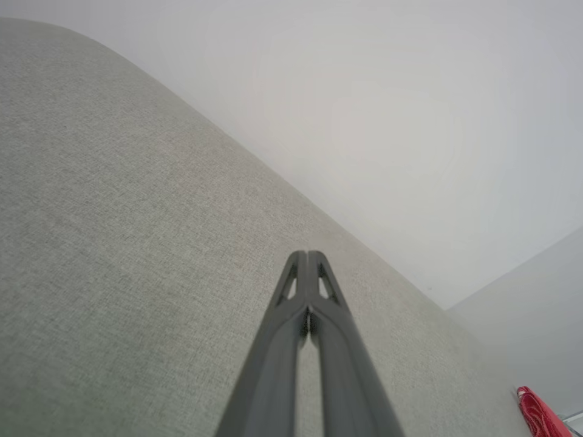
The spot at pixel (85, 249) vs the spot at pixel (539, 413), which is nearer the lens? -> The spot at pixel (85, 249).
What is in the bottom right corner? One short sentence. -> It is a red, stringy-looking bundle.
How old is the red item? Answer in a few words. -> Can't tell from the photo.
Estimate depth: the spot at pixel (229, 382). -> About 20.1 cm.
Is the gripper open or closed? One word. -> Closed
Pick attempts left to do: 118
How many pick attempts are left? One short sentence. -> There are 118 pick attempts left.
